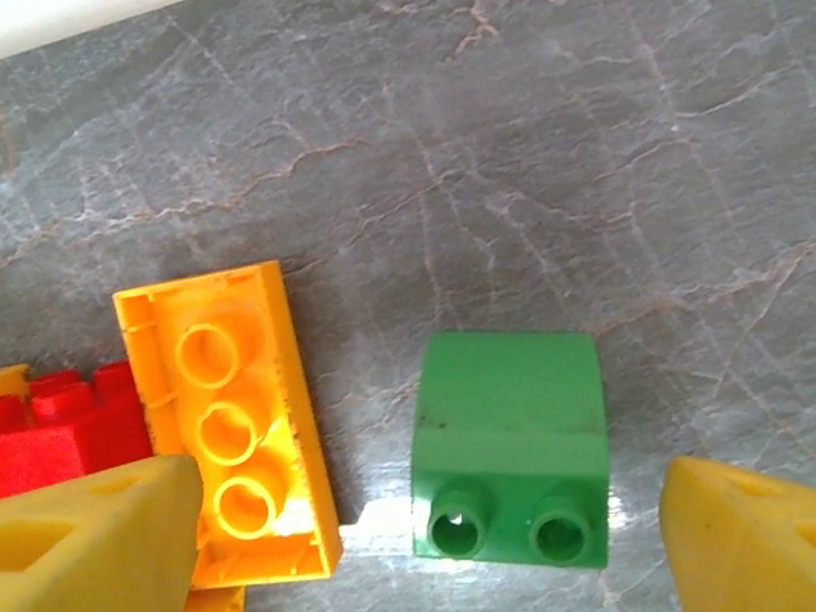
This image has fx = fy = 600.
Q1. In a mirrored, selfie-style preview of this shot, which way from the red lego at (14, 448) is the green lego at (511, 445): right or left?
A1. left

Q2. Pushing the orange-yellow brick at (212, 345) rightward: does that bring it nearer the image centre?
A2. yes

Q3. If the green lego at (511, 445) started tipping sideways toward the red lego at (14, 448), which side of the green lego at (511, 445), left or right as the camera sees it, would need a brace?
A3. left

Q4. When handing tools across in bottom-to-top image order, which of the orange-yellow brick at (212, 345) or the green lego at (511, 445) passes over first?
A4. the green lego

